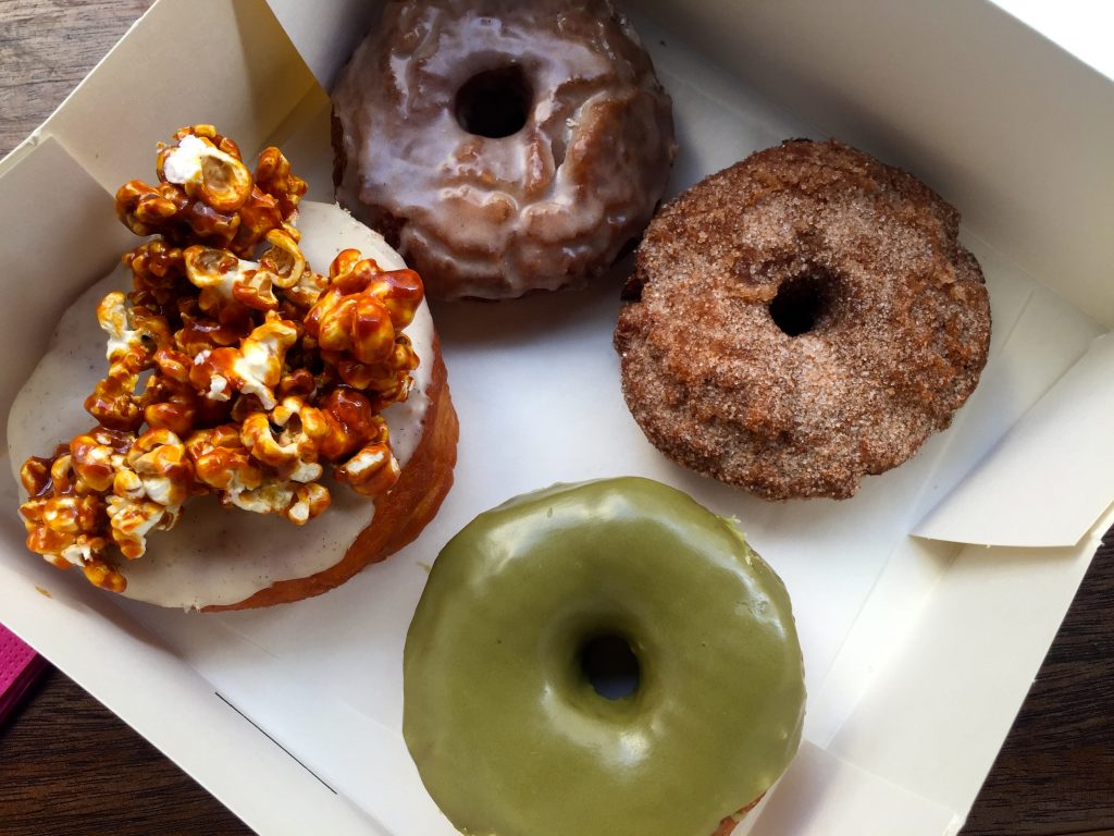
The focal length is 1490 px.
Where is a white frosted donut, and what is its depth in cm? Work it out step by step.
Pixel: (242, 537)
Edge pixels: (8, 439), (449, 479)
Apparent span = √((449 − 8)² + (479 − 439)²) = 443 px
Real span ≈ 9.9 cm
Depth = focal length × real span ÷ apparent span = 1490 × 9.9 ÷ 443 = 33.3 cm
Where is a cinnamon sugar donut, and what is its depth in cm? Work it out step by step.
Pixel: (802, 321)
Edge pixels: (629, 405), (963, 247)
Apparent span = √((963 − 629)² + (405 − 247)²) = 369 px
Real span ≈ 8.9 cm
Depth = focal length × real span ÷ apparent span = 1490 × 8.9 ÷ 369 = 35.9 cm
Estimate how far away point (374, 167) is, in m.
0.365
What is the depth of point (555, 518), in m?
0.340
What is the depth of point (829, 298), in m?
0.367
